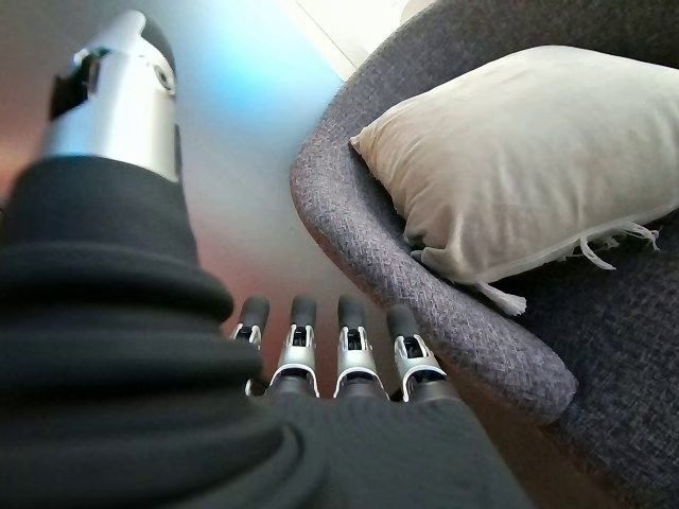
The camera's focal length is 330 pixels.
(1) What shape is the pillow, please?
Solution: Roughly rectangular
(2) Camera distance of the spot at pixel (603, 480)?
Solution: 12.2 in
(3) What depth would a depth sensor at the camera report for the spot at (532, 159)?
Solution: 14.7 in
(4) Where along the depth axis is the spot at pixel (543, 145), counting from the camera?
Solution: 14.7 in
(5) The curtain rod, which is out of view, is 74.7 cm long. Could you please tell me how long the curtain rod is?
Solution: The curtain rod is 74.7 cm long.
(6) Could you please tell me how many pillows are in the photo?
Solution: There is one pillow.
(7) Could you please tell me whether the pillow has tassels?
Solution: Yes, the pillow has tassels.
